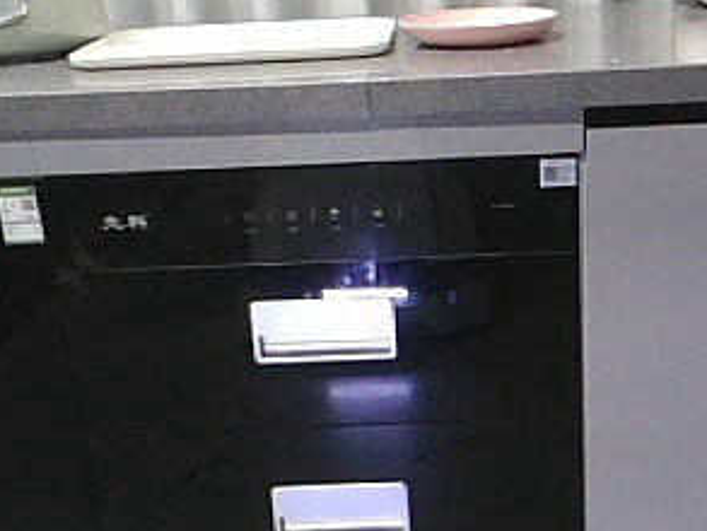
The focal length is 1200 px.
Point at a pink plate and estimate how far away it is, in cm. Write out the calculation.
Pixel: (493, 25)
Edge pixels: (404, 27), (551, 27)
Span in the image = 551 - 404 = 147 px
True span ≈ 17.7 cm
Distance from the camera = focal length * true span / span in the image = 1200 * 17.7 / 147 = 144.5 cm
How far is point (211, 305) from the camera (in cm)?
134.6
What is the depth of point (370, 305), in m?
1.34
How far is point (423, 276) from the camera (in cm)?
133.2
